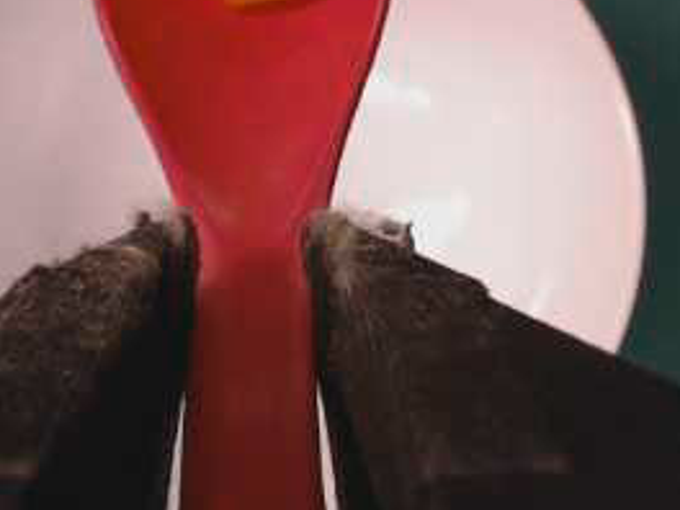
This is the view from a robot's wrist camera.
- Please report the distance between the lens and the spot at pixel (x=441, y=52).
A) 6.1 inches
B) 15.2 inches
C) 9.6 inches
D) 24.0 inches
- B) 15.2 inches
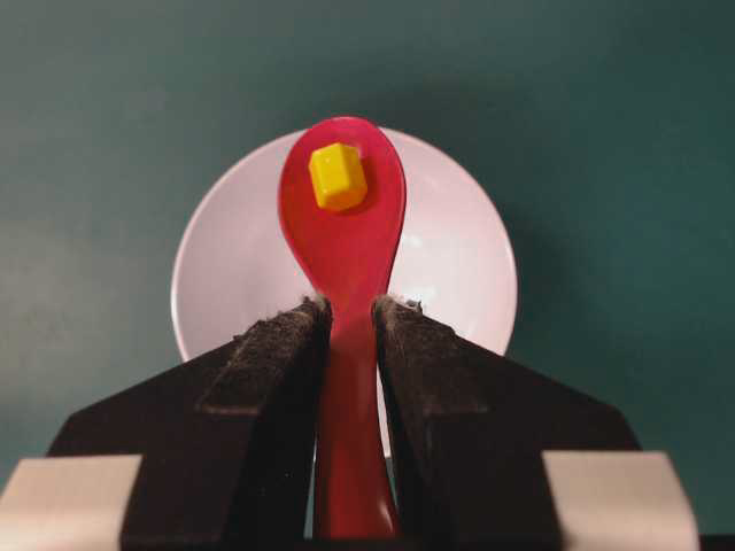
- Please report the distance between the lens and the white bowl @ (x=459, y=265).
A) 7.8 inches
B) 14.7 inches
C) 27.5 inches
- B) 14.7 inches
